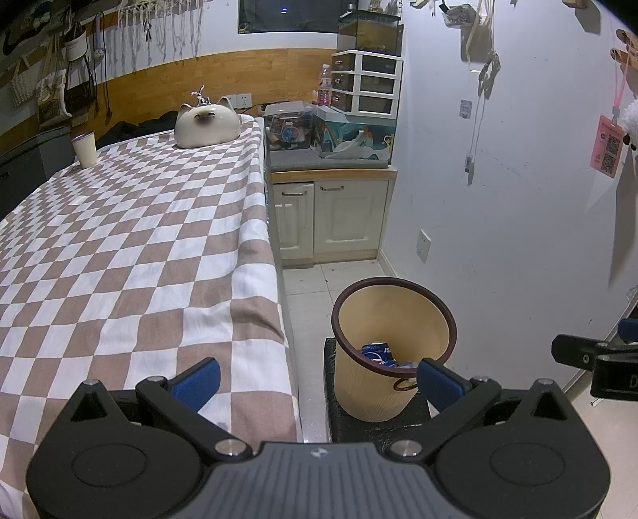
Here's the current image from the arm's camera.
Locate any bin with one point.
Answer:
394,346
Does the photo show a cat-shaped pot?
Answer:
Yes.
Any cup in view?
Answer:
Yes.
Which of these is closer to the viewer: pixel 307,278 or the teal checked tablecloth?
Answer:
No teal checked tablecloth in this image.
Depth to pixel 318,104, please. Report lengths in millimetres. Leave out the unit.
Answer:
1255
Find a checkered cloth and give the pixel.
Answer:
132,248
